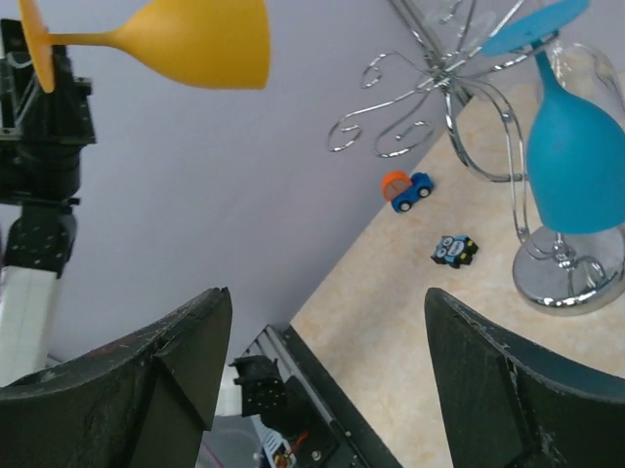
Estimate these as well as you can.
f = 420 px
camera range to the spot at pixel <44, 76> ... 32cm
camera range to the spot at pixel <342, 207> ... 98cm
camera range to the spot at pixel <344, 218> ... 99cm
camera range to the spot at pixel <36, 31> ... 30cm
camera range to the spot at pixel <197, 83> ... 35cm
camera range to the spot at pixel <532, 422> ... 7cm
